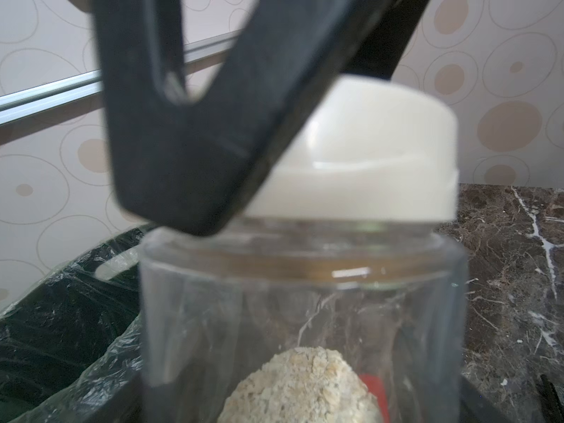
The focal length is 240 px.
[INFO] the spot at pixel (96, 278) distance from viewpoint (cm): 30
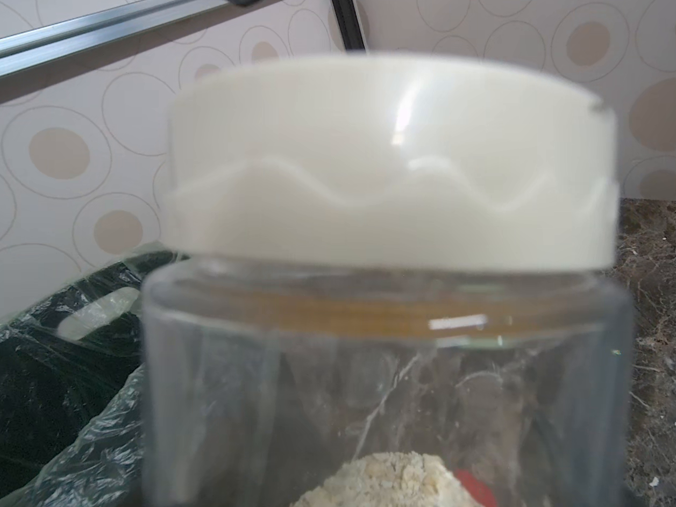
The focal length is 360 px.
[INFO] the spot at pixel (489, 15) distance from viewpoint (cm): 57
